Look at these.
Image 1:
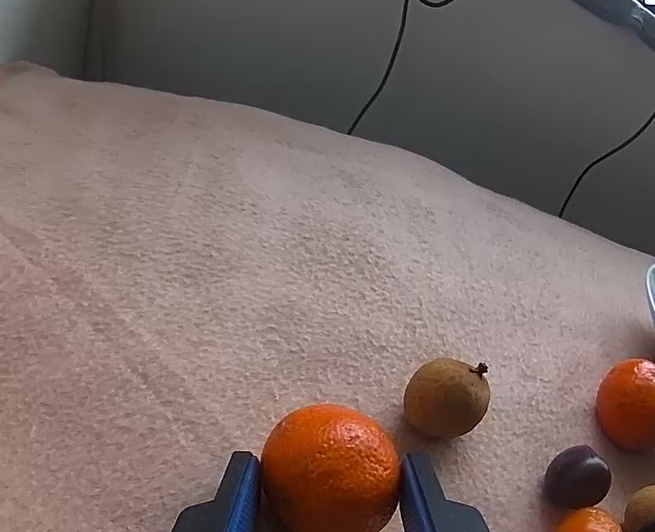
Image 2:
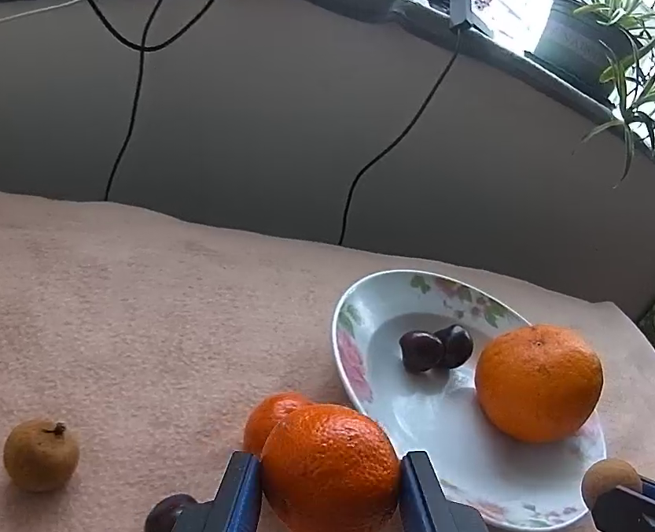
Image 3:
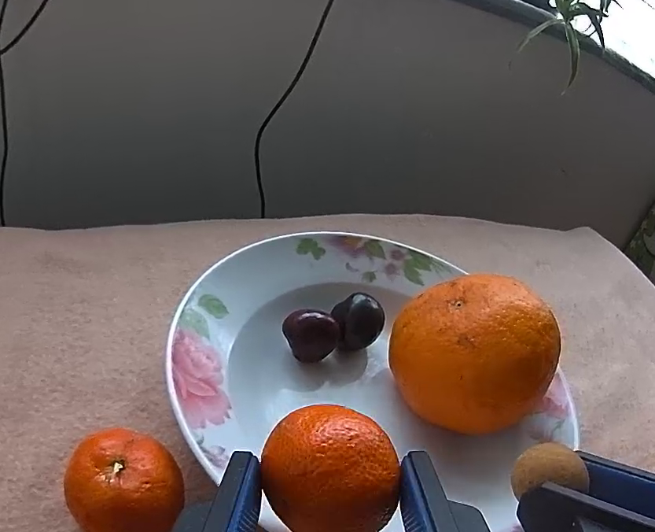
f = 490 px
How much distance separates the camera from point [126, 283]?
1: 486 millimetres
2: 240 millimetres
2

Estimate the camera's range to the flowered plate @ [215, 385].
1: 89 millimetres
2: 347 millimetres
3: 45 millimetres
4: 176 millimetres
4

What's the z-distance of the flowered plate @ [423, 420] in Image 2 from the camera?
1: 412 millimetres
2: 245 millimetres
2

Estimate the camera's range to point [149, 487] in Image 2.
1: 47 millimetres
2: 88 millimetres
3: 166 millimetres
3

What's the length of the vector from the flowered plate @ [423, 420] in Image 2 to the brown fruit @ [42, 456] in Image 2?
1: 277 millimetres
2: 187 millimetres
2

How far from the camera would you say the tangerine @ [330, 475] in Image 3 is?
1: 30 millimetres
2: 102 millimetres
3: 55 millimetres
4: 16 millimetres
2

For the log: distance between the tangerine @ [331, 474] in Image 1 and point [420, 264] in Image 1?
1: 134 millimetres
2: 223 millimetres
1

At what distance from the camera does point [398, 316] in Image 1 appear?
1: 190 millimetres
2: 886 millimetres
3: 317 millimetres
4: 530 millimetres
1

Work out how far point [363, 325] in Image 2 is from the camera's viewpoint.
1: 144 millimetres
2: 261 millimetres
2

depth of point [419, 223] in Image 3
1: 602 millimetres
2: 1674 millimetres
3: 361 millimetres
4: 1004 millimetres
3

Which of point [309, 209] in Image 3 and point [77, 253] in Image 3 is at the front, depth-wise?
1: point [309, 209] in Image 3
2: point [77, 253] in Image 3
2

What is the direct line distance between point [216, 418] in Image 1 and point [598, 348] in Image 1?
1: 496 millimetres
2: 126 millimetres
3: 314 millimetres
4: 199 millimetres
4

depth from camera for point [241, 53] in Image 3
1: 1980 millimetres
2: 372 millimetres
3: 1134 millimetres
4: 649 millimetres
2

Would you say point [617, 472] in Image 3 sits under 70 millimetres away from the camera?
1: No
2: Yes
1

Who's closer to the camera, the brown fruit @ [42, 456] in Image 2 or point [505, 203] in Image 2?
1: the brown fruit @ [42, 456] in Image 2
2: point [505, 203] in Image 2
1

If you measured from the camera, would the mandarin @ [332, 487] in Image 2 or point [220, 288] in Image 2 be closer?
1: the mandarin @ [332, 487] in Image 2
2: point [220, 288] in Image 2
1

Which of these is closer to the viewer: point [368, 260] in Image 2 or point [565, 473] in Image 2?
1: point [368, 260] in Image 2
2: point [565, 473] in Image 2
2

